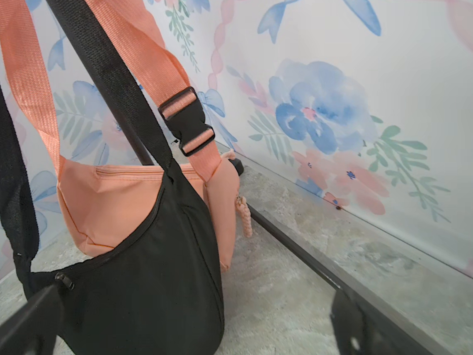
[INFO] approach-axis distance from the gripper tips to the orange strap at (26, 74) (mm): 222
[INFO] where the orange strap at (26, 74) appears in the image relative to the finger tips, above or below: above
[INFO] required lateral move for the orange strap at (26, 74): left
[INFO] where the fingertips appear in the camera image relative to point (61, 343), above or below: above
